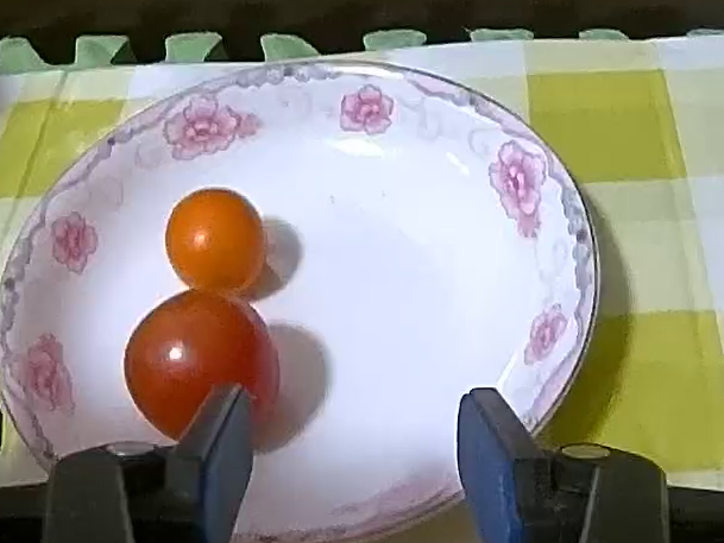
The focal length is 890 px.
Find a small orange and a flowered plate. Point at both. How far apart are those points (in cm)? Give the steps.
Small orange: at (213, 240), depth ≈ 27.8 cm
Flowered plate: at (461, 137), depth ≈ 30.2 cm
Offset in the image plane ≈ 8.8 cm
Depth offset = 30.2 − 27.8 = 2.4 cm
Distance = √(offset in the image plane² + depth offset²) = √(8.8² + 2.4²) = 9.1 cm
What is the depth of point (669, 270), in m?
0.282
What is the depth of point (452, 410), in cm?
24.8
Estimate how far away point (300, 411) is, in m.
0.258
